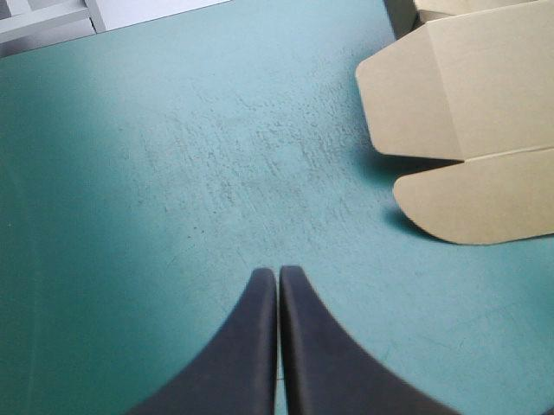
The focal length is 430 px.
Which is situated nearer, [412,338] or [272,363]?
[272,363]

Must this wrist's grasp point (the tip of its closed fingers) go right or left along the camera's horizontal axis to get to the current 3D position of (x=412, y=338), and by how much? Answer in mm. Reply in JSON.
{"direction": "right", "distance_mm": 134}

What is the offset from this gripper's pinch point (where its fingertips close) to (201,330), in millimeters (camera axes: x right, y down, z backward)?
(-73, 112, -307)

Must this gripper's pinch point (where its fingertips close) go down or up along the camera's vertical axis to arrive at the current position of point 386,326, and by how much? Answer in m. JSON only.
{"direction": "down", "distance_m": 0.109}

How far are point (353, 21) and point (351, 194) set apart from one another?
1.212 feet

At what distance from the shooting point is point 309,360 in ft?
0.239

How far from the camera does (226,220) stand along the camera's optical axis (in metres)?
0.502

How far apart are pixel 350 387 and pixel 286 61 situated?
655 millimetres

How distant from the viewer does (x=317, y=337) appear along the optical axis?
0.080 metres

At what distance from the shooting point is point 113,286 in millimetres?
454

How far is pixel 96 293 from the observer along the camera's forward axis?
0.450 metres

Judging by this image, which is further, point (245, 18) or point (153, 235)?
point (245, 18)

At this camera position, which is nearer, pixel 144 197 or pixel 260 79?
pixel 144 197

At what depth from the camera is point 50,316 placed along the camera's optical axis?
43.5cm

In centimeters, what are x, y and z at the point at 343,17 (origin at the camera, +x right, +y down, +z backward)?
(12.1, -29.4, -74.9)

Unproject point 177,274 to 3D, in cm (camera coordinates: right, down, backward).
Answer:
(-10.3, 9.5, -46.2)

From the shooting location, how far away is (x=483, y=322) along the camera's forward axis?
0.431 meters

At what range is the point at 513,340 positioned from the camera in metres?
0.421

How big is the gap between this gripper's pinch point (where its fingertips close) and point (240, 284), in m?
0.345

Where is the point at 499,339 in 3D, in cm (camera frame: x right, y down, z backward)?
(22.0, 15.0, -42.2)

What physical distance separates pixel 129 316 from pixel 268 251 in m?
0.158

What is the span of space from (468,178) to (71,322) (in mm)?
436

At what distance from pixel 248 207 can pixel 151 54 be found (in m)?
0.338

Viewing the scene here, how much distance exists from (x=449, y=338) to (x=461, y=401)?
0.184 feet

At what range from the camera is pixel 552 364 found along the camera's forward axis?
40.7 cm

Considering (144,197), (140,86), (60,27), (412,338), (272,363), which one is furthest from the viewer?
(60,27)

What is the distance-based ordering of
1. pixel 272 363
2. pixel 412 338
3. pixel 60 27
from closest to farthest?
pixel 272 363, pixel 412 338, pixel 60 27
